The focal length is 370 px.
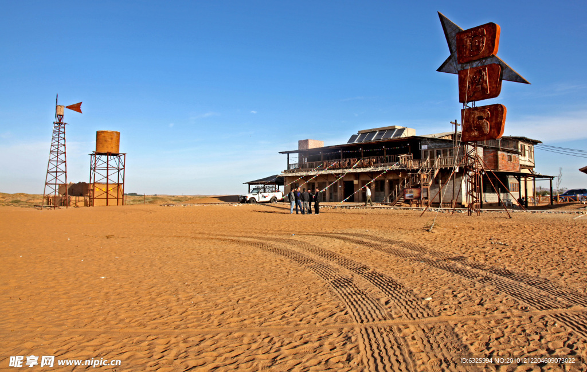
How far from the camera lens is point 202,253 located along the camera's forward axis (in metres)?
10.2

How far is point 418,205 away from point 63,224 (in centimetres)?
2201

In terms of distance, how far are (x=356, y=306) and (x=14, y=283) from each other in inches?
247

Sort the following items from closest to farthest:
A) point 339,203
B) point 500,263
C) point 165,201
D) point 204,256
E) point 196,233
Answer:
point 500,263, point 204,256, point 196,233, point 339,203, point 165,201

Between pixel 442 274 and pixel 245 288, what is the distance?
3780mm

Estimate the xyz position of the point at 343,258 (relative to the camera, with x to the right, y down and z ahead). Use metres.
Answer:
(1.21, 1.75, 8.98)

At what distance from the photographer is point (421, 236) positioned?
11.3m

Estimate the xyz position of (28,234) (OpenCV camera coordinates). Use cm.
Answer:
(-979, 180, 1377)

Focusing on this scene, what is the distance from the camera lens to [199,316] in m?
5.23

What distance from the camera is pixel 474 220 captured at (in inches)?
615

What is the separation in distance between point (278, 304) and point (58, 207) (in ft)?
108

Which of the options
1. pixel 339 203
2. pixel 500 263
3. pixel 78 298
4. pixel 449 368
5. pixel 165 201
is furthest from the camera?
pixel 165 201

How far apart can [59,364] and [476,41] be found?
18.3 m

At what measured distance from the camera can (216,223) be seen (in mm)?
17531

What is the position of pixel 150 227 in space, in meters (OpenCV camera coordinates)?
(-6.17, 1.81, 16.09)

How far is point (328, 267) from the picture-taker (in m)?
8.15

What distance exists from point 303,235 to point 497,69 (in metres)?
11.1

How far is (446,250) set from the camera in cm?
933

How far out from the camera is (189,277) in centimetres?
748

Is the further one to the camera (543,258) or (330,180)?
(330,180)

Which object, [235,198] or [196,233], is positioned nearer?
[196,233]

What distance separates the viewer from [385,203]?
30.7 meters

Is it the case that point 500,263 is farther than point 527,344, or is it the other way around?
point 500,263
